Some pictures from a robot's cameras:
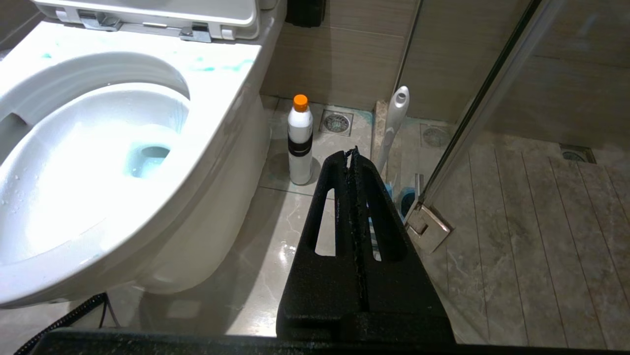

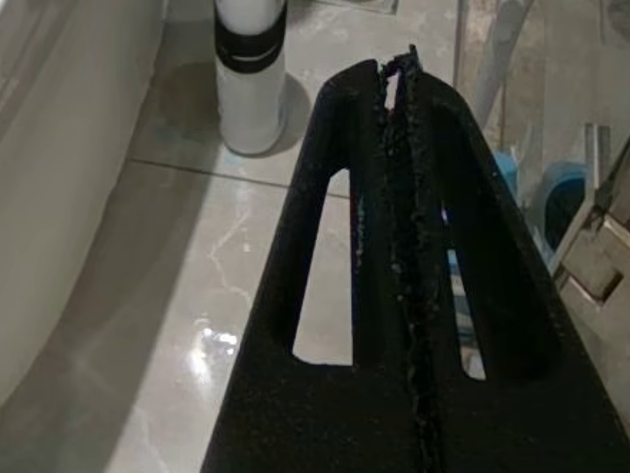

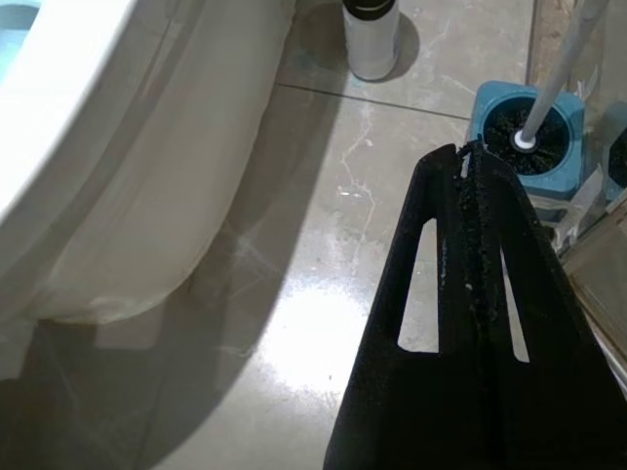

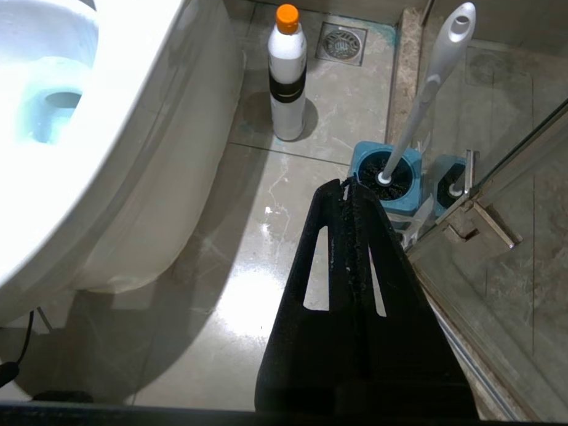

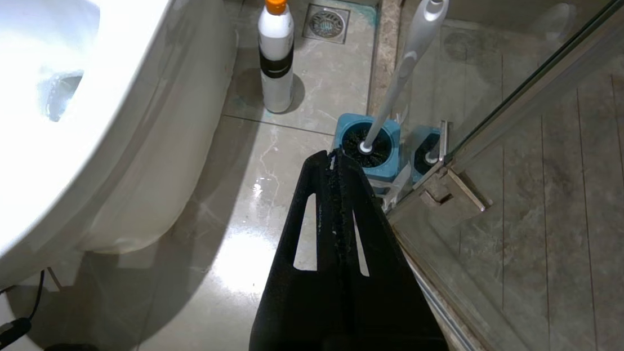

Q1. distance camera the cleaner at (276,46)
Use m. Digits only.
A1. 0.586

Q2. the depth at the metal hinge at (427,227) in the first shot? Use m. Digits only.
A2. 0.505

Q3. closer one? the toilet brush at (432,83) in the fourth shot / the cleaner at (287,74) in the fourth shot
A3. toilet brush

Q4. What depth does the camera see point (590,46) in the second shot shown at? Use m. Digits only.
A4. 0.899

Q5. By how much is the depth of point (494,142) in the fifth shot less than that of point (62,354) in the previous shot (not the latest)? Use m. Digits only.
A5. 0.328

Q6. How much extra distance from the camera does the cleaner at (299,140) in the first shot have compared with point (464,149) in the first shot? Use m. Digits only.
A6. 0.365

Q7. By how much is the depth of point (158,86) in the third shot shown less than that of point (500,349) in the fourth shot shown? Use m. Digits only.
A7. 0.202

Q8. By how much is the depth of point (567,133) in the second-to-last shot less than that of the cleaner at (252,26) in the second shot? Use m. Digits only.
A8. 0.464

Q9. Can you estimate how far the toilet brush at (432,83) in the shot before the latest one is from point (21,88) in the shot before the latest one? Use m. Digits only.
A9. 0.512

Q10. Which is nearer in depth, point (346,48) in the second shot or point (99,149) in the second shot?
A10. point (99,149) in the second shot

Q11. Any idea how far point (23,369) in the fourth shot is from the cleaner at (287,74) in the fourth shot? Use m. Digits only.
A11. 0.624

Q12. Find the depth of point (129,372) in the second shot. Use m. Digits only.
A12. 0.778

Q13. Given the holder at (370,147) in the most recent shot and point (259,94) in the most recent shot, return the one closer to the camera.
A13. holder at (370,147) in the most recent shot

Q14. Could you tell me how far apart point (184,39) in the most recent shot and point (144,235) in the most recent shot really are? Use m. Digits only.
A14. 0.355

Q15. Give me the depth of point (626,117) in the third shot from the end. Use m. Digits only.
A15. 0.448

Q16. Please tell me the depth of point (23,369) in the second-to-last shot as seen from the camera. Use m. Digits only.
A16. 0.653

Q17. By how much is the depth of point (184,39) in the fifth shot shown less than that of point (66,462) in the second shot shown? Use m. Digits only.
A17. 0.317

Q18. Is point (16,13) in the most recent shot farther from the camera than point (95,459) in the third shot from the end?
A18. Nope.

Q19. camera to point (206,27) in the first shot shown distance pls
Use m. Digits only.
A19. 0.557

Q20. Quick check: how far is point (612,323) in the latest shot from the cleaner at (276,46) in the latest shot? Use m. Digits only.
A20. 0.763

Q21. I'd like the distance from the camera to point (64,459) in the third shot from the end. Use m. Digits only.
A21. 0.683

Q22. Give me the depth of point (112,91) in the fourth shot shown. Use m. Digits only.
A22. 0.350

